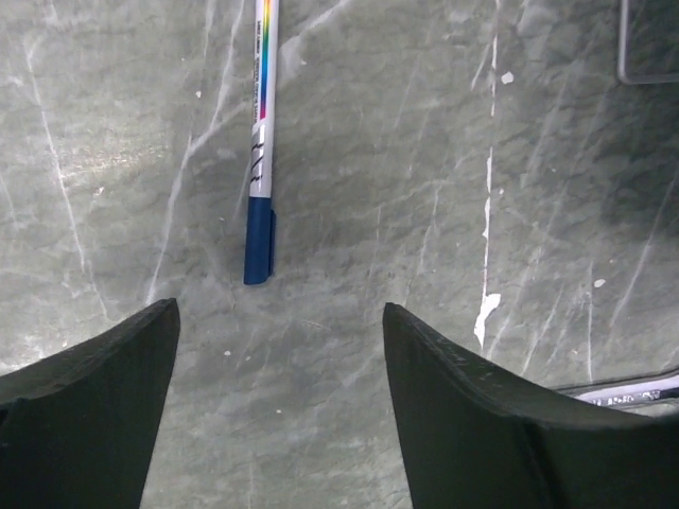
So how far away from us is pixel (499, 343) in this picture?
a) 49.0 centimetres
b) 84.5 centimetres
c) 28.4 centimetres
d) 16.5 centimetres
c) 28.4 centimetres
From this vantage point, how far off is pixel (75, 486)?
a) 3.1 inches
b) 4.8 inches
a) 3.1 inches
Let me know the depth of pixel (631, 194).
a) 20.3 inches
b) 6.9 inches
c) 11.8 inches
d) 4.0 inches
c) 11.8 inches
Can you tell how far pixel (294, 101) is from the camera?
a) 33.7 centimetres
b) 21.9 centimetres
b) 21.9 centimetres
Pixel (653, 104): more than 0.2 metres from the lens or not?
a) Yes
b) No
a) Yes
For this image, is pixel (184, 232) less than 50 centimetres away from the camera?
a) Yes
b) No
a) Yes
